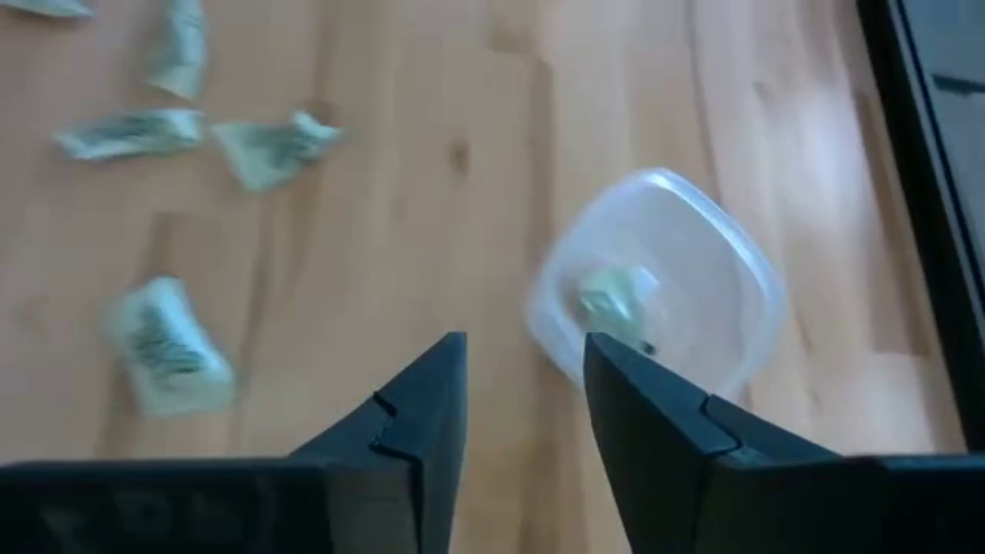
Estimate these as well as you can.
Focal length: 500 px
From the tips of the fingers, how far is it to the pale green-and-white packet at x=182, y=376, in cm?
Answer:
13.9
